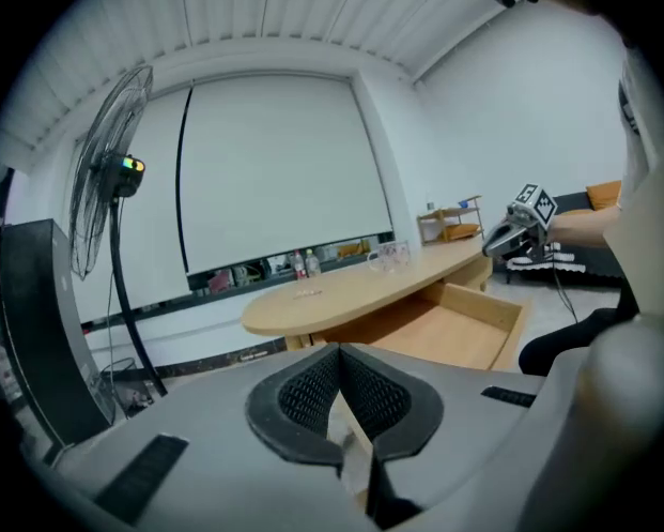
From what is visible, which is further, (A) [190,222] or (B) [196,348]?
(A) [190,222]

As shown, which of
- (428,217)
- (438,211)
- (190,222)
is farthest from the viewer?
(428,217)

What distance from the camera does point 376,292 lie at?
12.31 inches

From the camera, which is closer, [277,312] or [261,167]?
[277,312]

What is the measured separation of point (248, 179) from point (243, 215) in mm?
282

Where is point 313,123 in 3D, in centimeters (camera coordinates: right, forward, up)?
(-16.5, 116.9, 128.5)

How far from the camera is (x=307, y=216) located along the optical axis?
1.183 m

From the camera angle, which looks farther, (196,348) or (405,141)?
(405,141)

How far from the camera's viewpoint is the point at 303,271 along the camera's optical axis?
112.8cm

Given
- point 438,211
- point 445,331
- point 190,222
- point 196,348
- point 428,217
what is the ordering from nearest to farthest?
point 445,331
point 196,348
point 190,222
point 438,211
point 428,217

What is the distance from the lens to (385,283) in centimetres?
36.7

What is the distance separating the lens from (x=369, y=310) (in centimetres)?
26.1

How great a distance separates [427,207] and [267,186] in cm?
130.0

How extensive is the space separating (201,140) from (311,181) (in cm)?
97.7

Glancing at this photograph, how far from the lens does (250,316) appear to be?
336 millimetres

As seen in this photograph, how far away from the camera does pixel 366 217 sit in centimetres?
135.7

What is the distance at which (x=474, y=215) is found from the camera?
4.761 ft

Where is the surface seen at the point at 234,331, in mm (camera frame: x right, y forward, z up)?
(-586, 855, -396)

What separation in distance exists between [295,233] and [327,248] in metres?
0.361

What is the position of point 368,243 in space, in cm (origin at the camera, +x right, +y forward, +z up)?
(36.6, 159.6, 22.7)

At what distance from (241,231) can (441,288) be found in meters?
1.160

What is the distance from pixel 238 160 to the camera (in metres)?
0.987

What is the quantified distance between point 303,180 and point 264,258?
0.668 meters
